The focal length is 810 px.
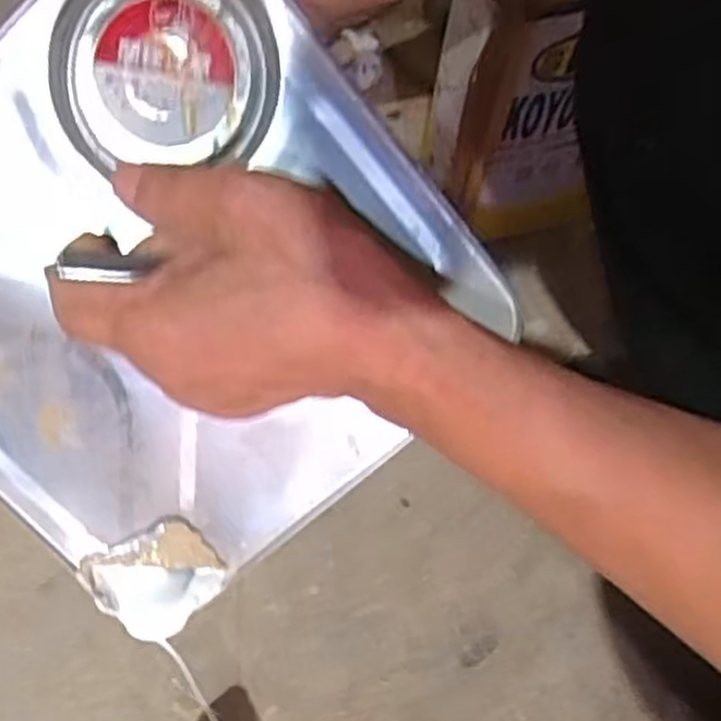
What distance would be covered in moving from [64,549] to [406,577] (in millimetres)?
353

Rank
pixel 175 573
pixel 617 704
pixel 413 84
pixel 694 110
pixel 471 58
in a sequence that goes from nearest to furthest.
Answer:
pixel 175 573 < pixel 694 110 < pixel 617 704 < pixel 471 58 < pixel 413 84

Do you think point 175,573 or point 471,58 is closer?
point 175,573

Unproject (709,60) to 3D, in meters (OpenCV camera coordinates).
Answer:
(0.193, -0.165, 0.530)

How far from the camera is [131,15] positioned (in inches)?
12.93

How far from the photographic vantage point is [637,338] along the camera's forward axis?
618 mm

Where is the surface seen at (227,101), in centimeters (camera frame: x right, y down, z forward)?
(-5.6, -10.2, 34.1)

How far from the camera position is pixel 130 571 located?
0.377 meters

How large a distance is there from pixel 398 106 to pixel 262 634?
2.112ft

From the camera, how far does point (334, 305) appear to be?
0.902 ft

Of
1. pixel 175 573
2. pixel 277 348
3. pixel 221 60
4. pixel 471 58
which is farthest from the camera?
pixel 471 58

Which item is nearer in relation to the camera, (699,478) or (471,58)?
(699,478)

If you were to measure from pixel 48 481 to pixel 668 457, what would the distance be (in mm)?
259

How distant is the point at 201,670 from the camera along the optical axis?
1.933 feet

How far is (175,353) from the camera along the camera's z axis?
282 millimetres

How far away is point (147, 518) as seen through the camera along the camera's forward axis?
372mm

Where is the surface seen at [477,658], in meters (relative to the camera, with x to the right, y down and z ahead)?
(0.091, 0.236, 0.629)

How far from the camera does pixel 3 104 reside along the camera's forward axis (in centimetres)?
33.2

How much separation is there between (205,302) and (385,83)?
80.1 cm

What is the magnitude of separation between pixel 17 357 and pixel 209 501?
4.34 inches

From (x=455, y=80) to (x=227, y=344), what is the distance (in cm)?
55.8

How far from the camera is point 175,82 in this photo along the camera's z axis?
1.096ft

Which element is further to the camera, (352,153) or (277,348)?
(352,153)
